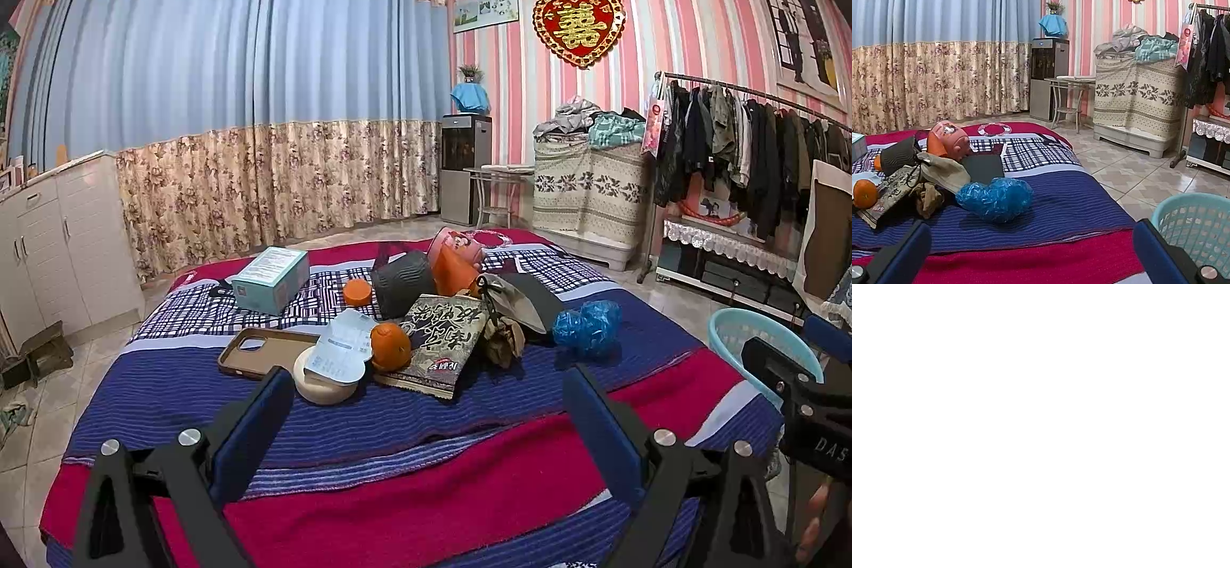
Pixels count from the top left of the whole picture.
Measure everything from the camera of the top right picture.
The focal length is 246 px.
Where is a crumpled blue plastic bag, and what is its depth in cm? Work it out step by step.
Location: (995, 198)
Opposite edges: (955, 200), (1032, 200)
Span in the image = 1032 - 955 = 77 px
Physical span: about 10.2 cm
Distance from the camera = focal length * physical span / span in the image = 246 * 10.2 / 77 = 32.6 cm
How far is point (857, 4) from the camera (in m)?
1.599
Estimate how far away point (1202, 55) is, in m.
1.336
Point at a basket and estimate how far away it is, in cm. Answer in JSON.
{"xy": [1224, 238], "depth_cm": 33.8}
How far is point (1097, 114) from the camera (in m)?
2.249
